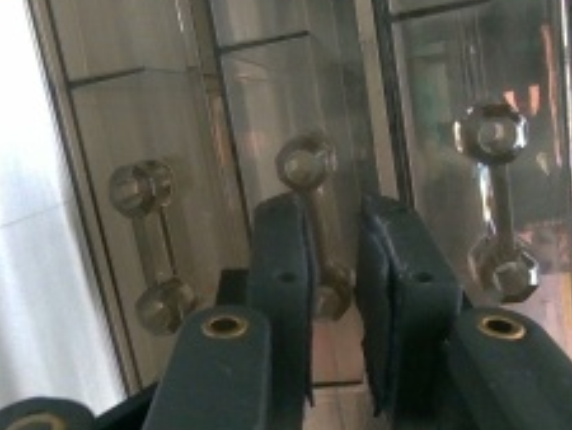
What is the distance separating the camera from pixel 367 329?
0.089 metres

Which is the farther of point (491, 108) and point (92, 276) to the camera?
point (92, 276)

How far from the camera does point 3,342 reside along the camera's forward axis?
0.094 metres

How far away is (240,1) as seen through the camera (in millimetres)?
90

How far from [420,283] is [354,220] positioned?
2.3 centimetres

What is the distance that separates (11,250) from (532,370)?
0.284 ft

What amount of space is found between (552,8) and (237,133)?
5.2 cm

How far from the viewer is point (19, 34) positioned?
0.360 ft

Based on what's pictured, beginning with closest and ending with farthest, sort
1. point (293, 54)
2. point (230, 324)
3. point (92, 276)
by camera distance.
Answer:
point (230, 324), point (293, 54), point (92, 276)

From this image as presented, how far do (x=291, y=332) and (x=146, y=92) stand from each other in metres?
0.050

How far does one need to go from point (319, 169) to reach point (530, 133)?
33 mm

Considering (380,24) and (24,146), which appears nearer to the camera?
(380,24)

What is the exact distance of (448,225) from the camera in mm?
89

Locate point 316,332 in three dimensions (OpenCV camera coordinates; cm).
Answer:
(0.5, 2.1, 9.7)

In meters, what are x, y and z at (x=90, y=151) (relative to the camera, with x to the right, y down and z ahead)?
(-0.041, -0.013, 0.115)

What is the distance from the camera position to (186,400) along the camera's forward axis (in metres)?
0.056

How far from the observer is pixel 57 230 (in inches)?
4.43

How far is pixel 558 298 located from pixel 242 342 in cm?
5.5

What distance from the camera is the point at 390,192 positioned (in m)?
0.090

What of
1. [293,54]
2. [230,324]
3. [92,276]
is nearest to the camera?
[230,324]

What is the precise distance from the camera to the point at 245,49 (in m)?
0.091

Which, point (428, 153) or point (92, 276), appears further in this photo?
point (92, 276)

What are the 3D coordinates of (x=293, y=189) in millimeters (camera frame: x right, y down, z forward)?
(1, -4, 93)
